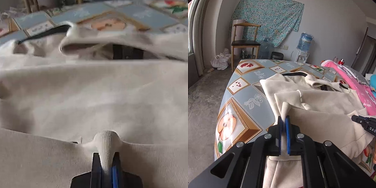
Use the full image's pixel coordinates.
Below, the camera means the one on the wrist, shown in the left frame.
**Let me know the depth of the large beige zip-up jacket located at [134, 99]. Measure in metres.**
0.200 m

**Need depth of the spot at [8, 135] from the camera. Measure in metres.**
0.152 m

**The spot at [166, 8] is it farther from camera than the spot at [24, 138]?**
yes

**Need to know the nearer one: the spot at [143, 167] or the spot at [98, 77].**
the spot at [143, 167]

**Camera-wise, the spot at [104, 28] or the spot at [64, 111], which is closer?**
the spot at [64, 111]

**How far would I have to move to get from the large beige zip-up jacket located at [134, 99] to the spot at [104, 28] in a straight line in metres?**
0.221 m

